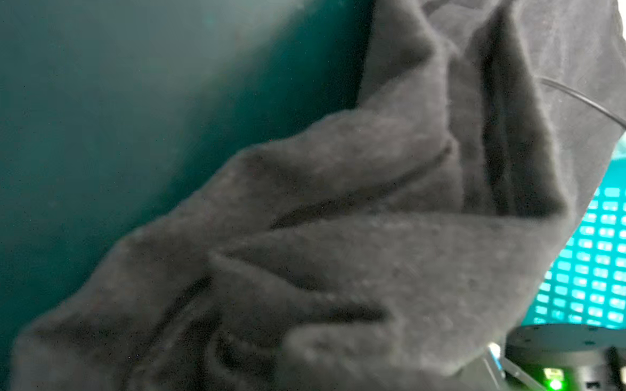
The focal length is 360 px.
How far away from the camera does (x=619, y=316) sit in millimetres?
305

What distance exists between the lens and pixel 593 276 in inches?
12.68

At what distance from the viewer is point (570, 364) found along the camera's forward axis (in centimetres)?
18.0

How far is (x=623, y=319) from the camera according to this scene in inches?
11.88

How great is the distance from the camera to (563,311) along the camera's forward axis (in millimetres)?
337

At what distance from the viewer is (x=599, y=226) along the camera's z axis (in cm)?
32.1

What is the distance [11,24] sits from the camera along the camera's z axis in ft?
0.17

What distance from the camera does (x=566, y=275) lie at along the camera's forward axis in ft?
1.10

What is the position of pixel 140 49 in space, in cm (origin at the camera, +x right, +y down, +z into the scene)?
(-2.9, -2.2, 6.3)

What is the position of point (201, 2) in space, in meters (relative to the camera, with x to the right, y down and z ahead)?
(-0.020, -0.032, 0.069)

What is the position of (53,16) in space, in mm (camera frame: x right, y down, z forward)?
(-37, -24, 55)

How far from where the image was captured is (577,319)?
0.33 metres
